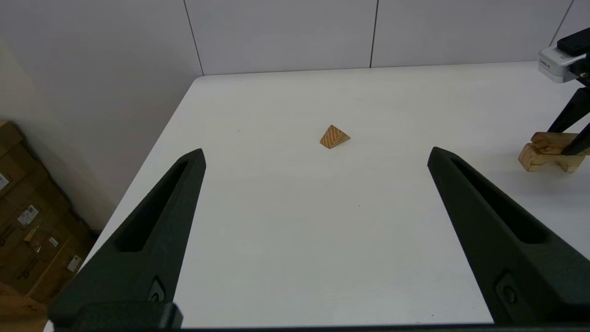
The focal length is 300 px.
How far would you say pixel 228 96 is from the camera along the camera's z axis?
0.618 m

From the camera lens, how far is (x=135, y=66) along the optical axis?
27.36 inches

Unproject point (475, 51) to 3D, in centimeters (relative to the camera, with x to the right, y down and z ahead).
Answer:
(40.5, -27.2, 67.7)

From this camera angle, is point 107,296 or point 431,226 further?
point 431,226

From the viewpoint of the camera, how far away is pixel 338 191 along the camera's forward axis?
395 millimetres

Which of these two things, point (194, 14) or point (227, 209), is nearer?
point (227, 209)

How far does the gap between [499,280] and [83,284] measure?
0.101m

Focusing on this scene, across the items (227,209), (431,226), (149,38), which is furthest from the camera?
(149,38)

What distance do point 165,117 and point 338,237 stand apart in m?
0.634

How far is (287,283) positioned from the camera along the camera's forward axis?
301mm

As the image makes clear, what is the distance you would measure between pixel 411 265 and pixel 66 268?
1.241 metres

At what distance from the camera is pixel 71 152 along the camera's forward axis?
0.890m

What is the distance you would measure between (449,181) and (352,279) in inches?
8.68

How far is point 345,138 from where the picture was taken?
482 mm

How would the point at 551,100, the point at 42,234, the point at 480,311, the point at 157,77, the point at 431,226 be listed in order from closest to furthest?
the point at 480,311
the point at 431,226
the point at 551,100
the point at 157,77
the point at 42,234

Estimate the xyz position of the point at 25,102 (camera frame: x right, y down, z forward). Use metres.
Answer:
(-0.731, -0.181, 0.787)

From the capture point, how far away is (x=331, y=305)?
0.283 meters

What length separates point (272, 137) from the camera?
0.498 meters

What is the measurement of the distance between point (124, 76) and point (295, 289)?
26.89 inches

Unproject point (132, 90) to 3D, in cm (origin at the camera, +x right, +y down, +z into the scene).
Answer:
(-41.4, -19.9, 73.5)

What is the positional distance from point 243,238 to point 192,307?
8.8 cm

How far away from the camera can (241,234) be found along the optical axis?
1.142 feet
